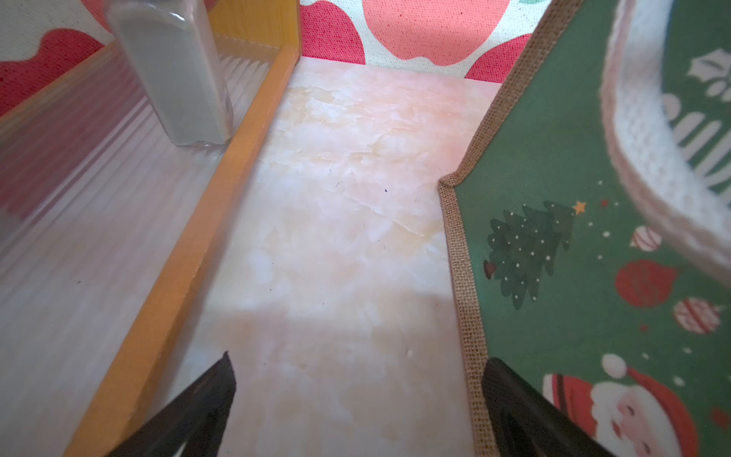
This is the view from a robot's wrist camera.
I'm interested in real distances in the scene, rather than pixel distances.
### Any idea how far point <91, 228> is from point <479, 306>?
25.1 centimeters

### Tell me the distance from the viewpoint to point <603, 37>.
10.9 centimeters

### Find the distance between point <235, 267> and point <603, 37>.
21.6 centimeters

